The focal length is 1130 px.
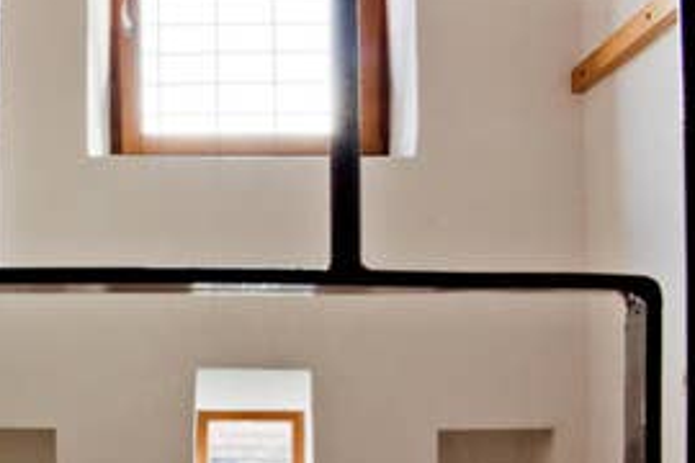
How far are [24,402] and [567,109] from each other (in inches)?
78.8

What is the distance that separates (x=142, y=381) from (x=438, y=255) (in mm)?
1034

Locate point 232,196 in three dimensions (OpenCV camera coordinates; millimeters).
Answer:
(-370, -112, 3628)

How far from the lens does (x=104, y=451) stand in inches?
138

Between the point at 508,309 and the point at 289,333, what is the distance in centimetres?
71

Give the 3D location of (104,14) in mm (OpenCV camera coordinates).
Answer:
(-825, -739, 3792)

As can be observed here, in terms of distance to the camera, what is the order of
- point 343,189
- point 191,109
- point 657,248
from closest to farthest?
1. point 343,189
2. point 657,248
3. point 191,109

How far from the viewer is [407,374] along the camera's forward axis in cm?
365

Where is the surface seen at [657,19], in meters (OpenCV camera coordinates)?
(0.81, -0.56, 3.16)

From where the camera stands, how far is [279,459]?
3755 mm

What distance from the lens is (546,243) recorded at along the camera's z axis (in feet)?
12.3

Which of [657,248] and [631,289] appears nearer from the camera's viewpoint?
[631,289]

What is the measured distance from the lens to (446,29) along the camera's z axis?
376cm

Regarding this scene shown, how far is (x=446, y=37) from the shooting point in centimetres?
376

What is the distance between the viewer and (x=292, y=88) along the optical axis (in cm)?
385

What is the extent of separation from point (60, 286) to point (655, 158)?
9.47 ft

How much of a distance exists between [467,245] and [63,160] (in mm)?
1332

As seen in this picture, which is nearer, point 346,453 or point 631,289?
point 631,289

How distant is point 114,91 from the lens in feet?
12.5

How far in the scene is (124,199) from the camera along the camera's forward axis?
141 inches

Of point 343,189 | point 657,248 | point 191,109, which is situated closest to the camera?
point 343,189

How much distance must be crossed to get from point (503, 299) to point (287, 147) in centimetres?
86
